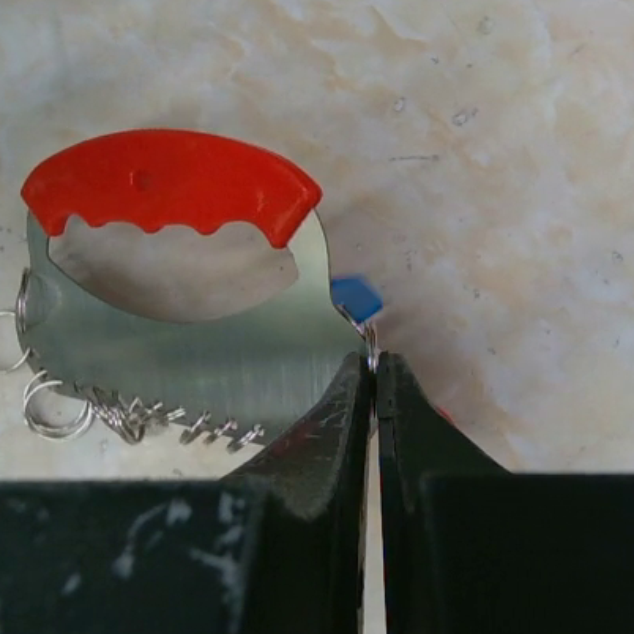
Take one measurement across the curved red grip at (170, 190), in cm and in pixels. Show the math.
Actual size ~ 2.6 cm
Edge pixels: (169, 226), (174, 130)
Apparent size = sqrt((174 - 169)**2 + (226 - 130)**2) = 96 px
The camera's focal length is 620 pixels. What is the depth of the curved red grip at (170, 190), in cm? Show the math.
Depth = focal length * actual size / apparent size = 620 * 2.6 / 96 = 16.8 cm
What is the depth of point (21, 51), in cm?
23.5
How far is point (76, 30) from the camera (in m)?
0.237
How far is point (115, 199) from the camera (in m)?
0.169
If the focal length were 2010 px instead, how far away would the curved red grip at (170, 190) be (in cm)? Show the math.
Depth = focal length * actual size / apparent size = 2010 * 2.6 / 96 = 54.4 cm
